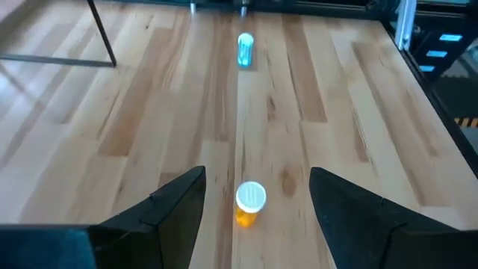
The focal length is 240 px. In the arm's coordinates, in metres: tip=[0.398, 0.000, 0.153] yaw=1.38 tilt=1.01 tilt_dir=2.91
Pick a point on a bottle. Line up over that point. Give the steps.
Bottle: at (250, 205)
Going straight down, the gripper lands at: (242, 257)
Error right in the image ≈ 0.004 m
Error up in the image ≈ 0.030 m
Image right, in the arm's axes = (cos(yaw), sin(yaw)) = (cos(1.38), sin(1.38)) = (0.190, 0.982)
Image up, in the arm's axes = (-sin(yaw), cos(yaw)) = (-0.982, 0.190)
Move = error right * image right + error up * image up = 0.004 * (0.190, 0.982) + 0.030 * (-0.982, 0.190) = (-0.029, 0.010) m
Goal = tip + move = (0.398, 0.000) + (-0.029, 0.010) = (0.369, 0.010) m
Distance to move = sqrt((-0.029)^2 + 0.010^2) = 0.031 m
Lined up already (within 0.02 m)? 0.031 >= 0.02, so no
